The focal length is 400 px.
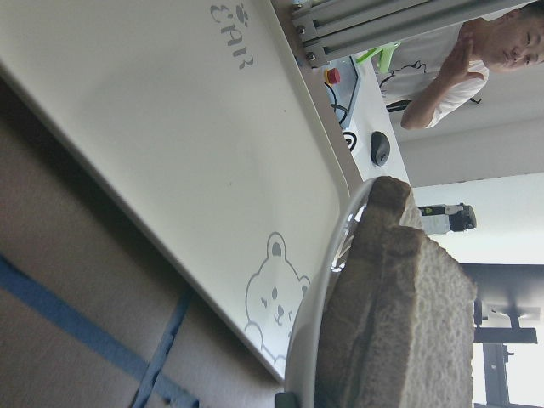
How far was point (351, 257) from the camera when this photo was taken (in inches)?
6.54

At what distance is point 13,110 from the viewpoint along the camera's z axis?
0.563 ft

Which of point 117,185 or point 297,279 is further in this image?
point 297,279

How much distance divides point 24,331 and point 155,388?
0.280 feet

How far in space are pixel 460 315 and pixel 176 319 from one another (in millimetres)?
159

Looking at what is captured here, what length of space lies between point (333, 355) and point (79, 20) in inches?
8.00

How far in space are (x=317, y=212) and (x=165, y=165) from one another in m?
0.234

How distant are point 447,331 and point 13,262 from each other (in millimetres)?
179

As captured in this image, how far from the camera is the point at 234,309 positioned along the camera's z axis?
11.42 inches

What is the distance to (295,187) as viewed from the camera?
1.323 feet

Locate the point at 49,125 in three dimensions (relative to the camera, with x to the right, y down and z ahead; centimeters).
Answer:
(-10.0, -3.6, 17.7)

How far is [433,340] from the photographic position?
146 millimetres

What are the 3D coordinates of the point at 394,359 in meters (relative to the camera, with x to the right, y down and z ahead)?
(0.042, 0.052, 0.135)

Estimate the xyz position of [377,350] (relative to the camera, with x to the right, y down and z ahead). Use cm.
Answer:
(3.7, 5.0, 13.8)

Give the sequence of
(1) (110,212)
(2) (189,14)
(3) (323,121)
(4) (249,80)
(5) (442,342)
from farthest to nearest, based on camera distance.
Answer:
(3) (323,121)
(4) (249,80)
(2) (189,14)
(1) (110,212)
(5) (442,342)

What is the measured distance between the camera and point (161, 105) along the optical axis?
0.250m

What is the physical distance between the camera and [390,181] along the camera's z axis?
180 millimetres

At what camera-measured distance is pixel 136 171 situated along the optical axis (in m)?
0.226

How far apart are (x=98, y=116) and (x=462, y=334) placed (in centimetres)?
20.2

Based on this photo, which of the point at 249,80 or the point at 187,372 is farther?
the point at 249,80

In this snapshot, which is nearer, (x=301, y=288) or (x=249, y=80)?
(x=249, y=80)

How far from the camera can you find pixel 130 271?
217 millimetres

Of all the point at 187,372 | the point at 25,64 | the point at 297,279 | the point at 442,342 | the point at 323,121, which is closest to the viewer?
the point at 442,342
